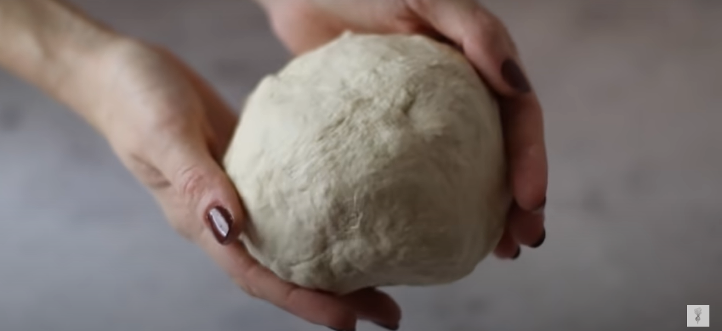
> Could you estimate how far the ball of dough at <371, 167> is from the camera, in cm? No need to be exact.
Approximately 62 centimeters.
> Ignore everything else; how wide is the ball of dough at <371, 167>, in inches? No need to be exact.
5 inches or so.
